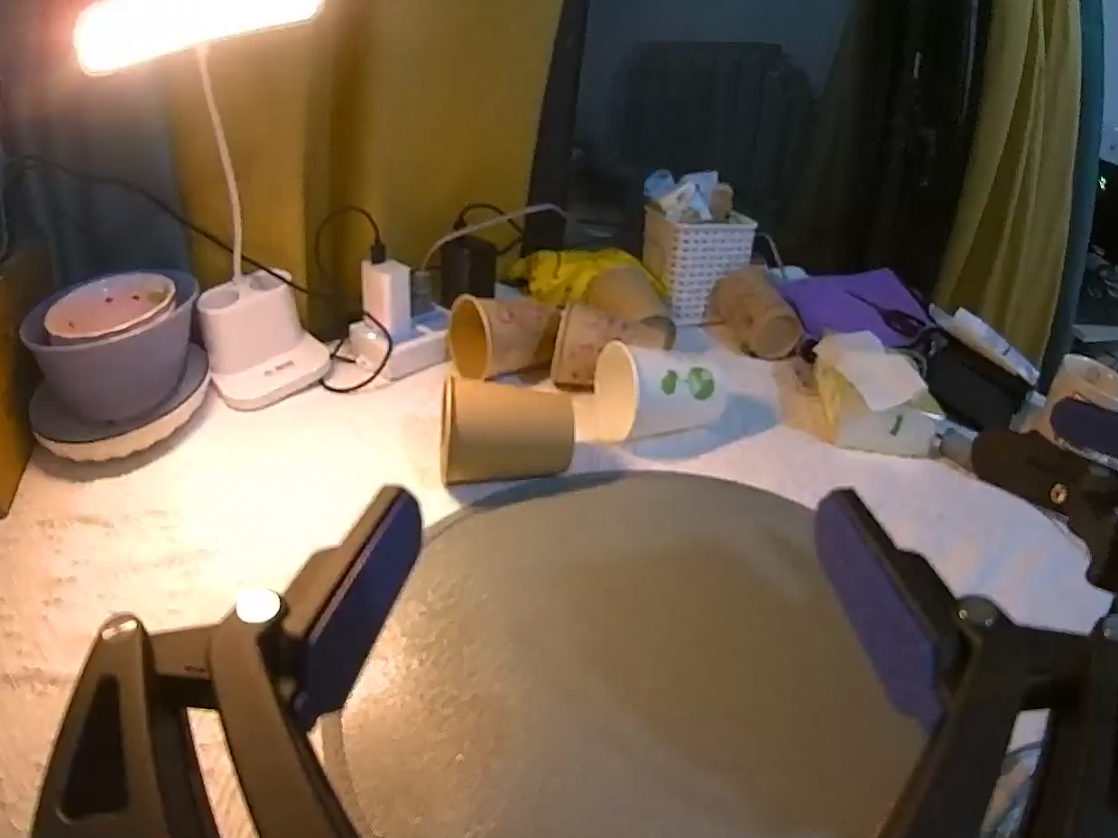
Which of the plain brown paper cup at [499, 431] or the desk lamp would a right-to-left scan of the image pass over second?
The desk lamp.
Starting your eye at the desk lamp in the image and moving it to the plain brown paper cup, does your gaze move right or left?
Right.
